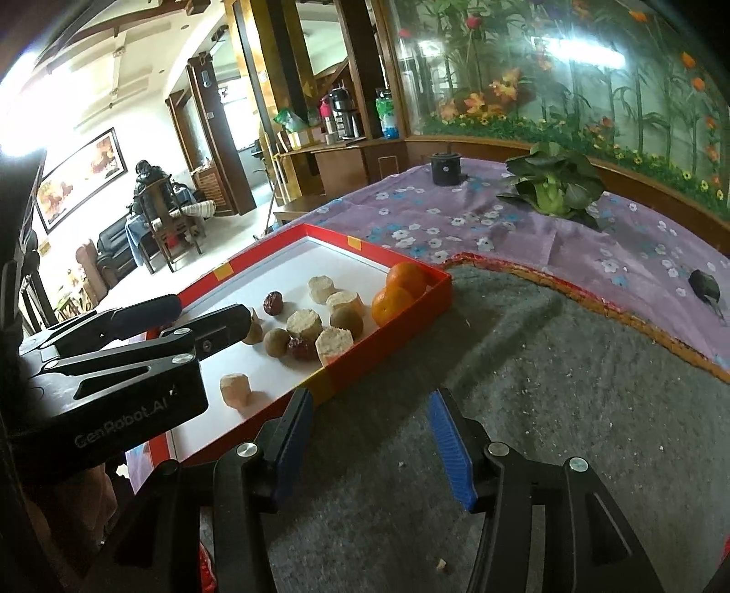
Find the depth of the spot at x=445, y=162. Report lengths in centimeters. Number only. 45.7
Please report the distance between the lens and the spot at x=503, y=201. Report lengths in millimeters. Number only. 399
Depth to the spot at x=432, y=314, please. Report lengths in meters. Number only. 0.218
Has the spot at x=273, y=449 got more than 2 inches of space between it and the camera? Yes.
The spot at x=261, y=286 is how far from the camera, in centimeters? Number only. 31.6
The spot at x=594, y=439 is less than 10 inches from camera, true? Yes.
